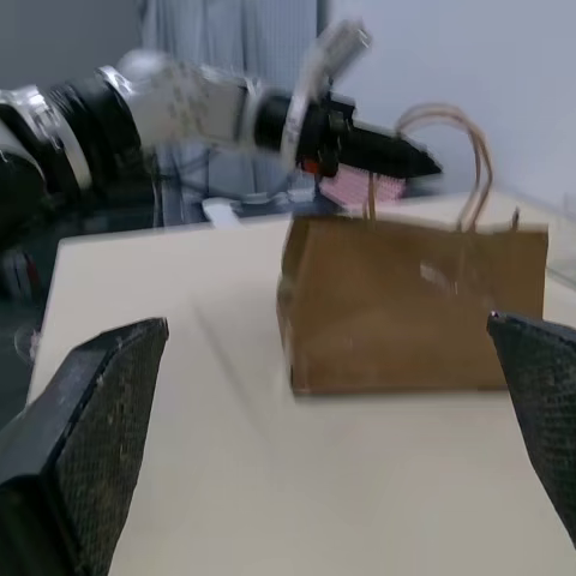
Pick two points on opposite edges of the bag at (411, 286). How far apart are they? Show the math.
Physical size ≈ 21.2 cm
Edge pixels: (279, 286), (544, 286)
Size in the image = 544 − 279 = 265 px
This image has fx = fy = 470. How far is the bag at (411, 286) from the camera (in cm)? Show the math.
Depth = focal length × physical size / size in the image = 470 × 21.2 / 265 = 37.6 cm
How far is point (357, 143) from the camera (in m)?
0.34
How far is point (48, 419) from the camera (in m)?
0.06
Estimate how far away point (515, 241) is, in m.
0.37
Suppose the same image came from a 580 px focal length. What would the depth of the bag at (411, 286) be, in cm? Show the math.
Depth = focal length × physical size / size in the image = 580 × 21.2 / 265 = 46.4 cm
